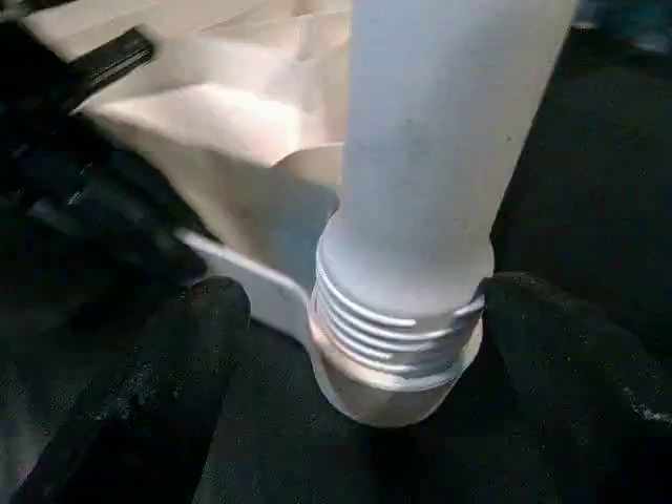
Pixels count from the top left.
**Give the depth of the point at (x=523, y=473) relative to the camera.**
About 13.5 cm.

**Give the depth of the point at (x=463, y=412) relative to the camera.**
About 14.9 cm.

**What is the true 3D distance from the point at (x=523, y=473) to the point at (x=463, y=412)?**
About 2.6 cm.

